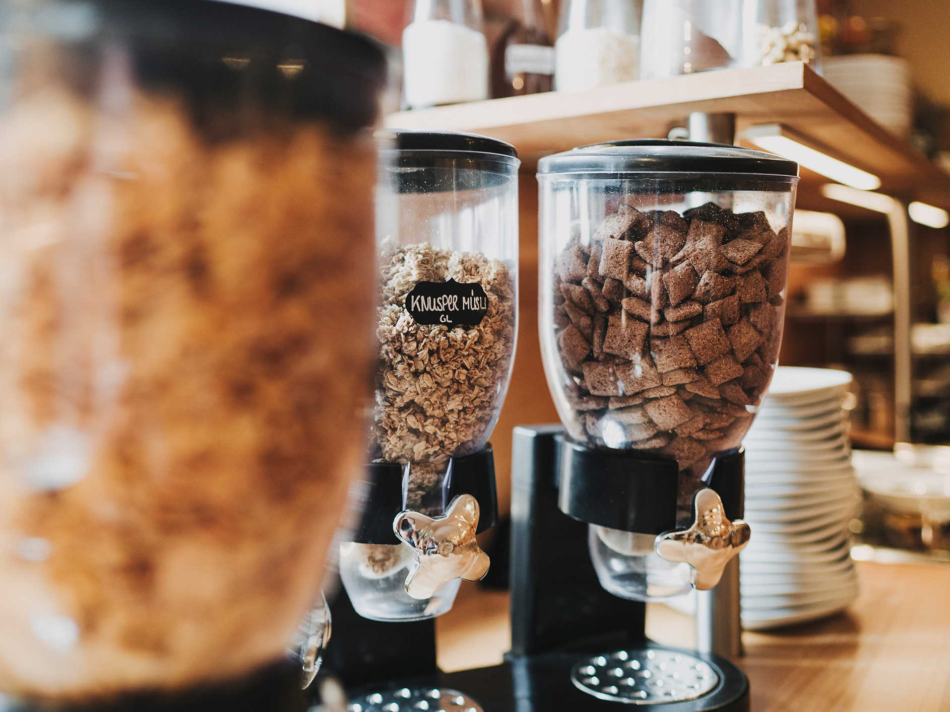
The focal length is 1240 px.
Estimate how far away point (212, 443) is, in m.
0.50
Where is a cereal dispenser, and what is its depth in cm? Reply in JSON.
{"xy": [435, 370], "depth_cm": 75.5}
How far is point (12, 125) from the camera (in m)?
0.49
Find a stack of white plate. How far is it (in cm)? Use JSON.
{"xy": [800, 501], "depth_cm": 112.3}
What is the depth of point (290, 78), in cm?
51.3
